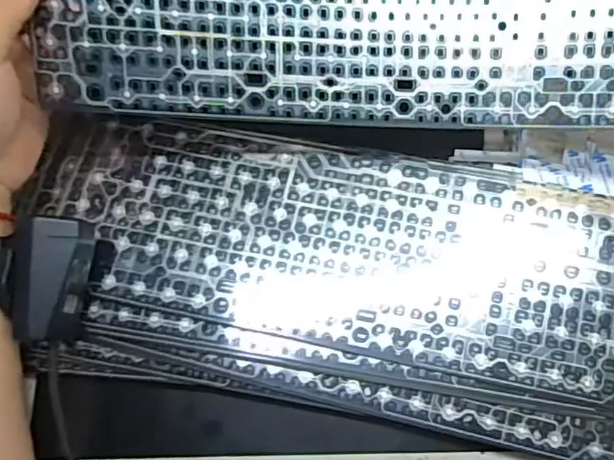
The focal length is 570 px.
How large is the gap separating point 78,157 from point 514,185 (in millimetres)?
285

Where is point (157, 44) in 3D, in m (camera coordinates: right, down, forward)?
(-0.078, -0.101, 0.351)

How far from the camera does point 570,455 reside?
283 mm

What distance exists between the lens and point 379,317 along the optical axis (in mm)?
328

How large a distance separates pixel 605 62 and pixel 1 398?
375mm

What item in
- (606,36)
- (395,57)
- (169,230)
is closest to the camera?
(606,36)

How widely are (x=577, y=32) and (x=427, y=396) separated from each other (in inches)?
8.43

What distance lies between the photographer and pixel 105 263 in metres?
0.381

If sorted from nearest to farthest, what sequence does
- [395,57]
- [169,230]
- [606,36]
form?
[606,36] < [395,57] < [169,230]

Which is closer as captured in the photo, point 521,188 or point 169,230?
point 521,188

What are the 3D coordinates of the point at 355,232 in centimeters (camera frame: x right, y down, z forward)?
(3.2, 0.2, 34.9)

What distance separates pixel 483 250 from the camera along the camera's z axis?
0.327 meters

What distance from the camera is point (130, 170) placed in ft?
1.310

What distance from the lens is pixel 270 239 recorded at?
362 millimetres

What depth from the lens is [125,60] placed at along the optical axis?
357 millimetres

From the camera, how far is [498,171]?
0.339 meters

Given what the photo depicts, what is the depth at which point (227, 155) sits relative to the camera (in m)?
0.390

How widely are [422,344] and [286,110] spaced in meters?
0.156

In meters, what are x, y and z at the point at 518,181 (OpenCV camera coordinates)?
(0.129, -0.030, 0.333)

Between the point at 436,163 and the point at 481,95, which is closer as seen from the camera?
the point at 481,95

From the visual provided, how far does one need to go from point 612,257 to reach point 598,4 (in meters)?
0.138

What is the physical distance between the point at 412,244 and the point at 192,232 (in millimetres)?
137
